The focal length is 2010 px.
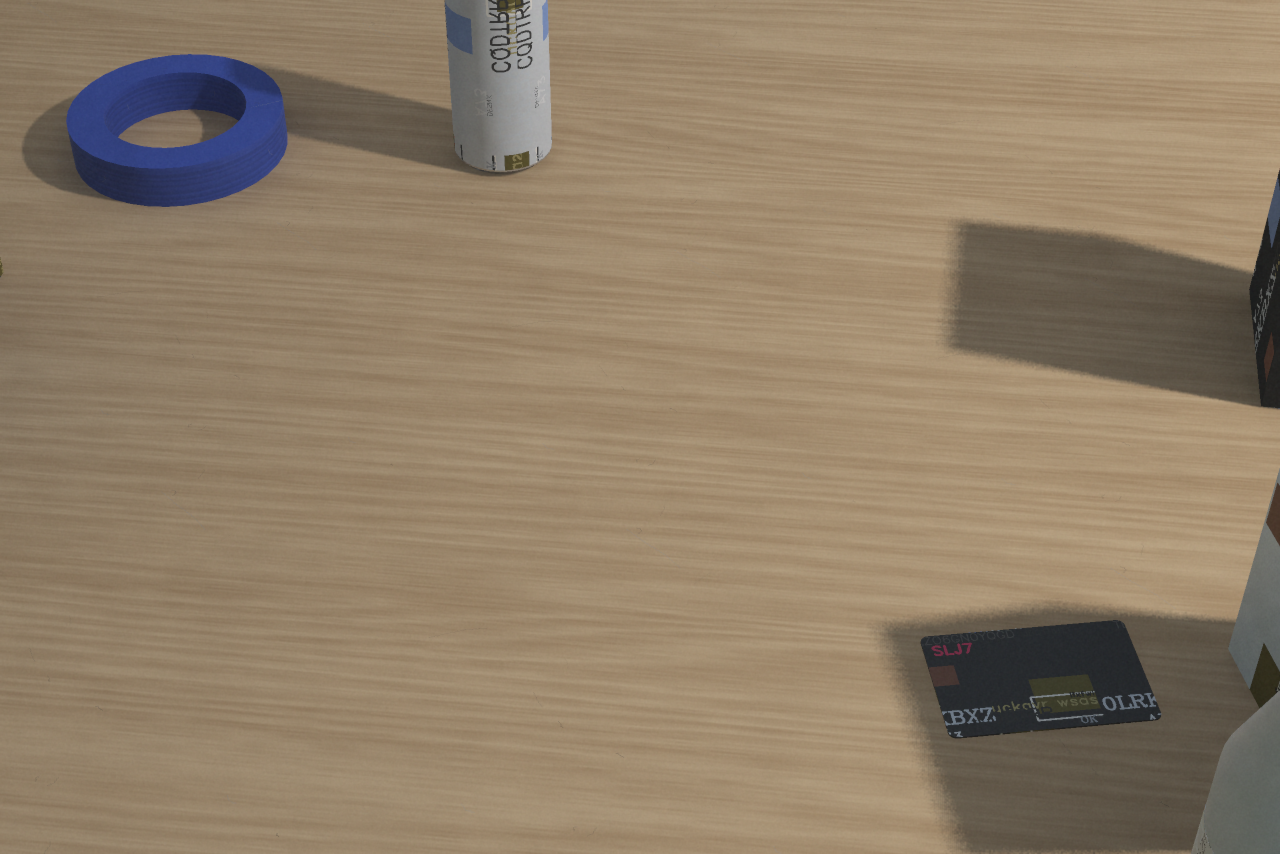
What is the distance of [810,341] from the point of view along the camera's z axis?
0.973 meters

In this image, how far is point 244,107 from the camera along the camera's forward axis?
110.5 cm

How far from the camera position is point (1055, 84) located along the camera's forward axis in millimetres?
1152

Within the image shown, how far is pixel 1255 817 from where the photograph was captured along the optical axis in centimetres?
57.9

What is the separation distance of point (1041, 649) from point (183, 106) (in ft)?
1.924

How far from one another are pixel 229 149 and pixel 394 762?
410 millimetres

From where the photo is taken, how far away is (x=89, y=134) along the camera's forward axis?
3.496ft

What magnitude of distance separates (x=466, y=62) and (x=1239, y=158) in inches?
16.62

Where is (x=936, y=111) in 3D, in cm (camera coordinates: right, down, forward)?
(16.7, -17.7, 113.0)

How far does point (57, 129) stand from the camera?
1.113m

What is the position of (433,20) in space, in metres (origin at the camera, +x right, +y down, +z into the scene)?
(-0.124, -0.244, 1.205)

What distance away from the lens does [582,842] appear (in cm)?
74.7

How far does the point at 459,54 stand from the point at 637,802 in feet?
1.455

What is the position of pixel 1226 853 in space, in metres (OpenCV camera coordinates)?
(0.174, 0.126, 0.595)

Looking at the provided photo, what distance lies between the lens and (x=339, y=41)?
1186 mm

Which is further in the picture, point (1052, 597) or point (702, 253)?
point (702, 253)

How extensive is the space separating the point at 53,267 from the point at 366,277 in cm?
15.9

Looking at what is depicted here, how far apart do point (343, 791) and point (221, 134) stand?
43.5 centimetres

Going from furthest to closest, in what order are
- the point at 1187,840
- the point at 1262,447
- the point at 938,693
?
the point at 1262,447
the point at 938,693
the point at 1187,840

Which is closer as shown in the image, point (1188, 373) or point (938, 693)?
point (938, 693)

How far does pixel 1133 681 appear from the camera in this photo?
807 mm

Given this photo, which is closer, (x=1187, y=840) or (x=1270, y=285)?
(x=1187, y=840)

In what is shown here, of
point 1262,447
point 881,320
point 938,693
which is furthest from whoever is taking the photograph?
point 881,320
